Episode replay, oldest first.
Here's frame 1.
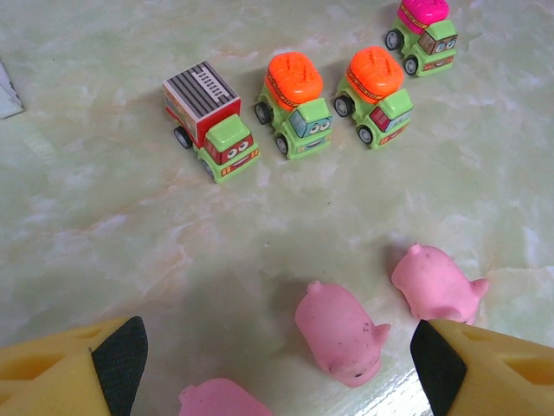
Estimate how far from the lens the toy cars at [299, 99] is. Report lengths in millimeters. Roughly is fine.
176 mm
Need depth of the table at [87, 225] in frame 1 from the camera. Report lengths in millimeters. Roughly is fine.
167 mm
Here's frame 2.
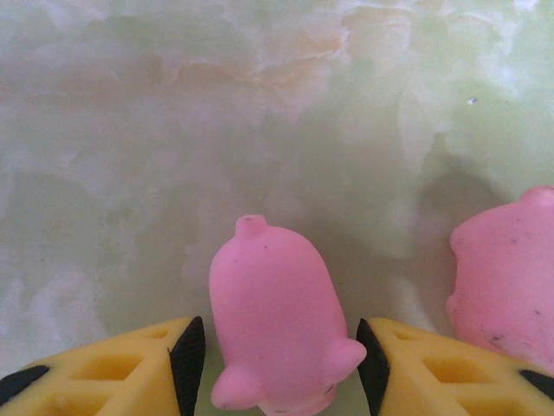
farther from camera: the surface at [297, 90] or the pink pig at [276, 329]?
The surface at [297, 90]
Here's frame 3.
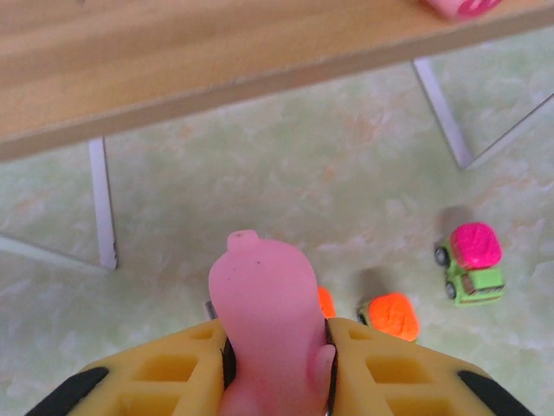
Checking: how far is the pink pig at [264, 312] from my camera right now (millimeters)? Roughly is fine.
74 mm
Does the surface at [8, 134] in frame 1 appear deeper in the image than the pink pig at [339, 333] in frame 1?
Yes
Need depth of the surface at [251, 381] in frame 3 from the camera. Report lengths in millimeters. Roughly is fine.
75 mm
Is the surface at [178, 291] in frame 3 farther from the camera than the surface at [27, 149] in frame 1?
Yes
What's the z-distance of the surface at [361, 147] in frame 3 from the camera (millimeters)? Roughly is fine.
271 mm
